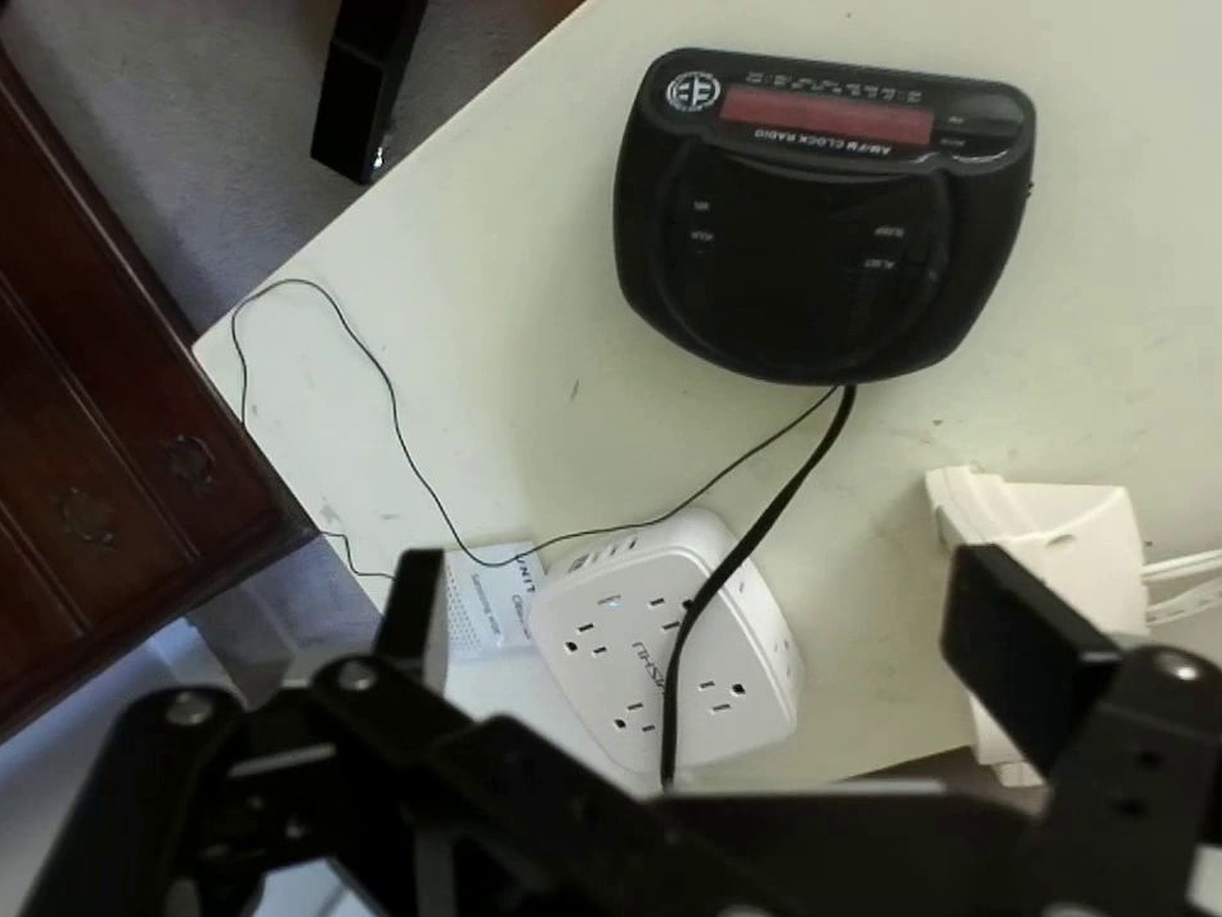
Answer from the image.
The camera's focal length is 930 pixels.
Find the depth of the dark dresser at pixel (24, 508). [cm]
116.7 cm

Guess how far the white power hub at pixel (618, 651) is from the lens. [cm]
41.9 cm

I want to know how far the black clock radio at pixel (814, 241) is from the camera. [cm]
31.2 cm

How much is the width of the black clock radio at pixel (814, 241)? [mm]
134 mm

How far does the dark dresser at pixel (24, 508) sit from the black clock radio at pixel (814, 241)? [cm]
112.7 cm

